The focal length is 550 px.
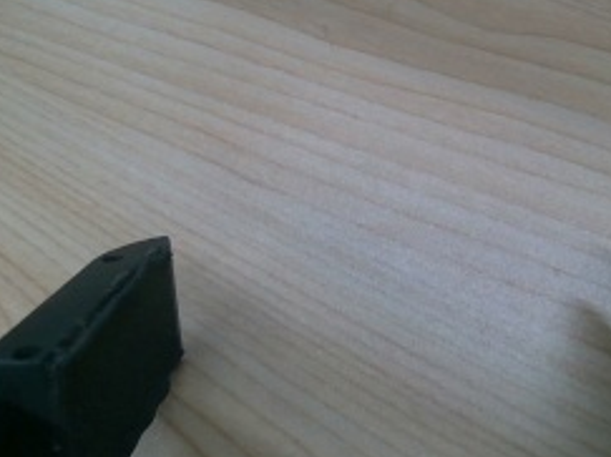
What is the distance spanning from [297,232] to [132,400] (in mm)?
53

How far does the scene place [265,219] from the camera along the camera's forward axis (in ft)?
0.381

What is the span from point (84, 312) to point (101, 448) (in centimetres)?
1.5

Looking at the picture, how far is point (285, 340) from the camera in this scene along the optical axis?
0.341 feet

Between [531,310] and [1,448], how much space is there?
3.44 inches

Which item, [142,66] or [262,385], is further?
[142,66]

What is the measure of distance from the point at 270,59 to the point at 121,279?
3.33 inches

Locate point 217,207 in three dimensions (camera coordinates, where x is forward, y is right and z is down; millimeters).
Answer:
(119, -18, -5)

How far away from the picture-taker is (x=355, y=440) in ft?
0.310

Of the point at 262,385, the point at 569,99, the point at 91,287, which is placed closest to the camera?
the point at 91,287

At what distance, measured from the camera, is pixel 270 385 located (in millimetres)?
100

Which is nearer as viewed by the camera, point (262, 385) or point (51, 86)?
point (262, 385)

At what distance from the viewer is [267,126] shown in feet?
0.419

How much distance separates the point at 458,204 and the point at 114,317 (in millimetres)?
75

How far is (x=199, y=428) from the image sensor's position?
98mm

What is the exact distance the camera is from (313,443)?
0.095 metres

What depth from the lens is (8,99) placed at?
0.137 metres

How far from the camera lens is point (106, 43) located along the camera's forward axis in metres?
0.144

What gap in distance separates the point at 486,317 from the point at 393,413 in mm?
26

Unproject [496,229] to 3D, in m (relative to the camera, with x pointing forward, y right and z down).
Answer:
(0.111, 0.040, 0.000)

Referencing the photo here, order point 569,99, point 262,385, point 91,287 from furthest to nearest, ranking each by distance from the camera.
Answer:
point 569,99
point 262,385
point 91,287

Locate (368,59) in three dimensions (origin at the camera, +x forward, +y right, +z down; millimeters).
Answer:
(135, 16, -42)

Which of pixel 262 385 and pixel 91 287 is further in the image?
pixel 262 385
